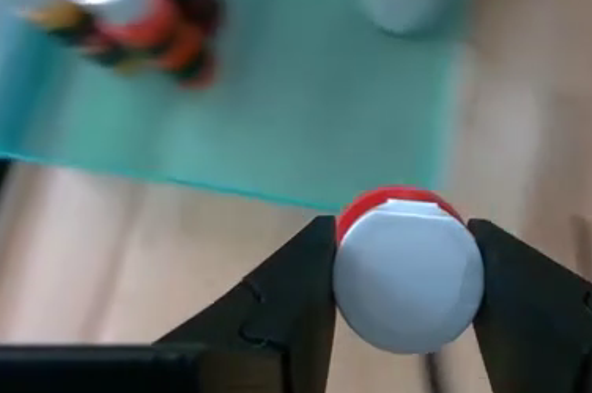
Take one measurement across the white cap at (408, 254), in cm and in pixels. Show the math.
Actual span ≈ 3.3 cm
Opposite edges: (408, 187), (408, 352)
Apparent span = 352 - 187 = 165 px
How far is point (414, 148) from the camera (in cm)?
29.9
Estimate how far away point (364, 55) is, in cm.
31.7
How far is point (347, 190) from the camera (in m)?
0.298
